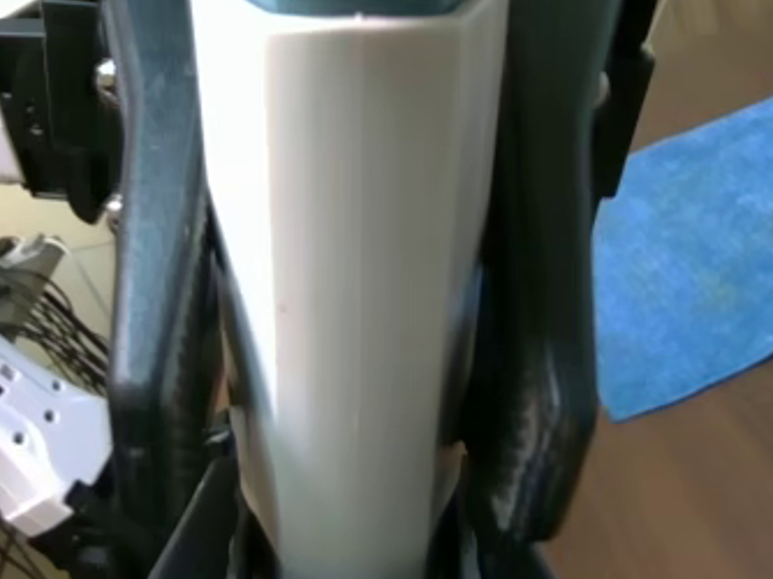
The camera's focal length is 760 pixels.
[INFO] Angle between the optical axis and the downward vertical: 56°
